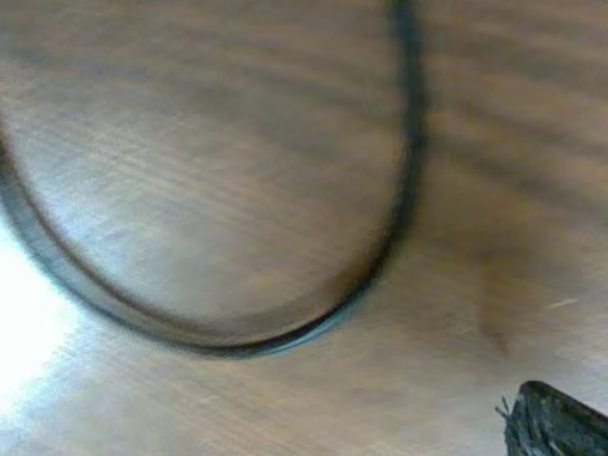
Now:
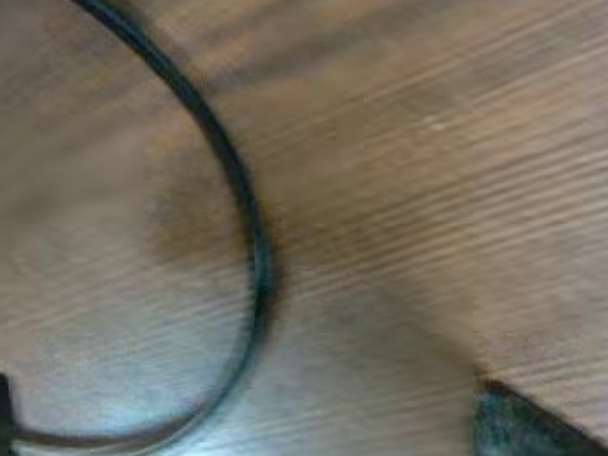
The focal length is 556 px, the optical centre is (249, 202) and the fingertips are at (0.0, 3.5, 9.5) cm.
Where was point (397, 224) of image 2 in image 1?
[481, 346]
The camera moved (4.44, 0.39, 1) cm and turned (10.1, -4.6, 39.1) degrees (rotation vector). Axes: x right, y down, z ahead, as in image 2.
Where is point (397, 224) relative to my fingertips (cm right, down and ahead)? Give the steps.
Same point in image 1: (481, 346)
Lens distortion: small
With the camera's turn undone = (481, 346) rotated by (-10.1, 4.6, -39.1) degrees = (618, 243)
Parallax in x = 618 − 397 = 221 px
Pixels from centre = 618 − 249 = 369 px
Depth = (focal length × move right − pixels from centre × move ahead) / parallax = (556 × 4.44 − 369 × 1) / 221 = (2468.64 − 369) / 221 = 2099.64 / 221 = 9.5 cm
Right of the camera = (x − centre x) × depth / focal length = (397 − 249) × 9.5 / 556 = 2.5 cm
Down from the camera = (y − centre y) × depth / focal length = (224 − 202) × 9.5 / 556 = 0.4 cm
Offset = (right, down, depth) − fingertips = (2.5, 0.4, 9.5) − (0.0, 3.5, 9.5) = (2.5, -3.1, 0.0) cm
Is that point where the fingertips would close? no
